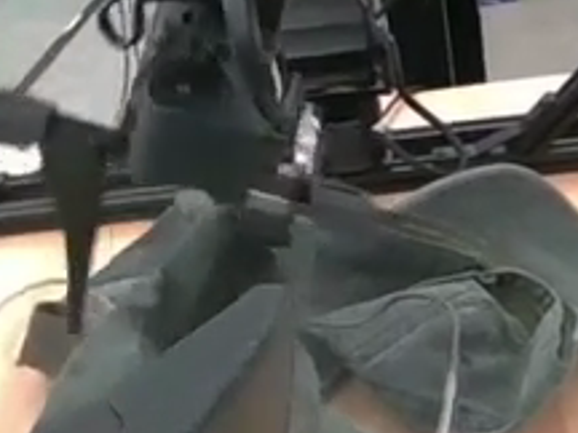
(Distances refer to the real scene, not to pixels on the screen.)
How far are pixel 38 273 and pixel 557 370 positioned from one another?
413 millimetres

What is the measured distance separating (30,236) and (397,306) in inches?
14.53

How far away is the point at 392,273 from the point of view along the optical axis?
0.552 metres

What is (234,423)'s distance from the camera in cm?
8.2

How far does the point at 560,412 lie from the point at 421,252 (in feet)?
0.432

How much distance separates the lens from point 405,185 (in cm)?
69.6

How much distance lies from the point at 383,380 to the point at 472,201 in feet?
0.525

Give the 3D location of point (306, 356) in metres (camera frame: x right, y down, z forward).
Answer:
(0.011, 0.080, 0.502)

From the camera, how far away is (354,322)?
1.676 feet

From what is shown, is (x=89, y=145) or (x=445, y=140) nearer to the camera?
(x=89, y=145)

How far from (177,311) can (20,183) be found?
44.8 cm

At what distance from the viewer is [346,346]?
1.647ft

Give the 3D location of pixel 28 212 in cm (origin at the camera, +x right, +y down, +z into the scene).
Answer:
(-21.8, -0.5, 75.7)

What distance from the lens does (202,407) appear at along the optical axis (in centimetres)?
7.5

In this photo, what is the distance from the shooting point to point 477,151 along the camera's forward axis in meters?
0.682

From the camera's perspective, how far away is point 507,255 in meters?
0.562

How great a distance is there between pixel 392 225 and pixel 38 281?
0.949 ft

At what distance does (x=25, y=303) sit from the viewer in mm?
665

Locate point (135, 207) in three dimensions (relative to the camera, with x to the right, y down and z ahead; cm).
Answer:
(-12.6, -0.9, 73.9)
